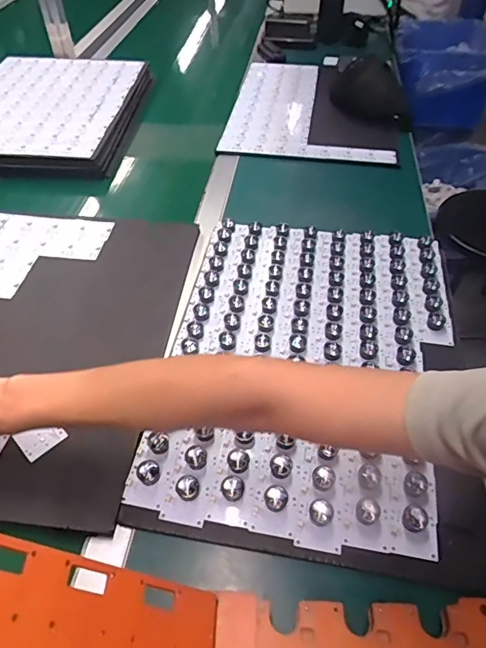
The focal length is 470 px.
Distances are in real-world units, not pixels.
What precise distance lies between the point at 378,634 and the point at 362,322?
13.80 inches

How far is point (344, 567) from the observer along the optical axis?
434 mm

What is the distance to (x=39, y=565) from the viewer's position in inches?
11.49

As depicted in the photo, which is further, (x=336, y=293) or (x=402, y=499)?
(x=336, y=293)

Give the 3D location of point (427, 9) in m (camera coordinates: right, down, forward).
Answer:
(0.862, -1.469, 2.198)

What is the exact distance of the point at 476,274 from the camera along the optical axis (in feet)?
5.515

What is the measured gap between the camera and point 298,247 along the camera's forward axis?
72.7 cm

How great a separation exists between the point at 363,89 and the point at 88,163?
0.627 meters

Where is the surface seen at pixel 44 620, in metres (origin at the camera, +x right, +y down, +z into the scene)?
(-0.119, 0.178, 0.282)

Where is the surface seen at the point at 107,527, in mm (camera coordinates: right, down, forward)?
(-131, 197, 455)

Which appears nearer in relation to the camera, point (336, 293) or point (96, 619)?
point (96, 619)

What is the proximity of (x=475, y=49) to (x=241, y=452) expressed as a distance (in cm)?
214.3

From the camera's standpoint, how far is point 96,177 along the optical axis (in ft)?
2.901

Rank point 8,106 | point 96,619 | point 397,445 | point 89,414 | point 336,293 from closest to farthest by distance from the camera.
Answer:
point 96,619
point 397,445
point 89,414
point 336,293
point 8,106

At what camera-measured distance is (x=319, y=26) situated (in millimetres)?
1360

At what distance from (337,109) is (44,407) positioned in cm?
93.6

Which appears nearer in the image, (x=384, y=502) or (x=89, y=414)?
(x=89, y=414)

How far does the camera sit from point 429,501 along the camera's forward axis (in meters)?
0.467

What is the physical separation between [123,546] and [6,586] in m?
0.188

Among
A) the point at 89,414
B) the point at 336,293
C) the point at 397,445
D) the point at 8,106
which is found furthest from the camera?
the point at 8,106

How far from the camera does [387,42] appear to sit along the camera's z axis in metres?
1.330

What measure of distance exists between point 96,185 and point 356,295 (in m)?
0.545

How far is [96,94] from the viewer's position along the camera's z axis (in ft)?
3.383
